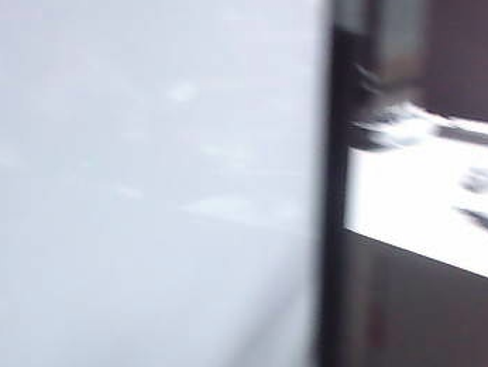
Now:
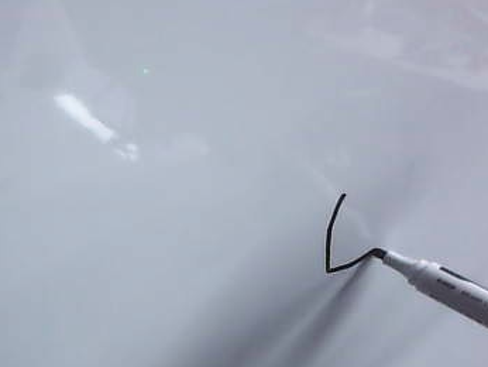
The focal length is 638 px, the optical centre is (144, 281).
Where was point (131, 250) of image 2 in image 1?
out of view
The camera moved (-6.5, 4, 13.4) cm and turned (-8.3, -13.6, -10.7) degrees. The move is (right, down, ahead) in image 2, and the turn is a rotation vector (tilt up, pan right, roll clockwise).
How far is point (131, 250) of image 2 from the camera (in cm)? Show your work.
In image 1: out of view, so can't triangulate
Depth by eye ~ 25.4 cm
